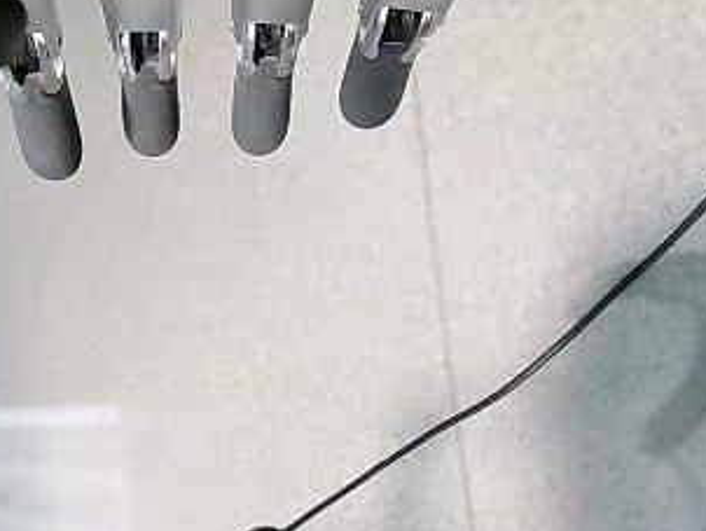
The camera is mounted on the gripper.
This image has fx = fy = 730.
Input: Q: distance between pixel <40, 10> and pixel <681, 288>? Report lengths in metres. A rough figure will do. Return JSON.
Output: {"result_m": 0.45}
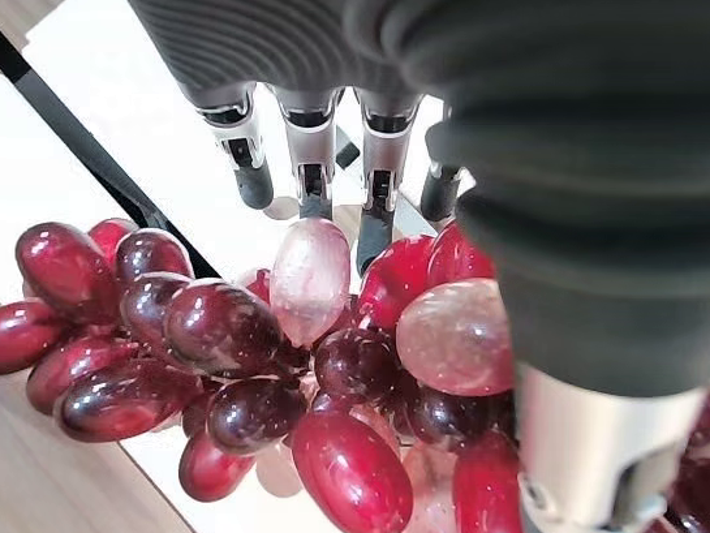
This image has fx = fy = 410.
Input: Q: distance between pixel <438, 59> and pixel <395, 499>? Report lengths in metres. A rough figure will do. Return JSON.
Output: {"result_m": 0.09}
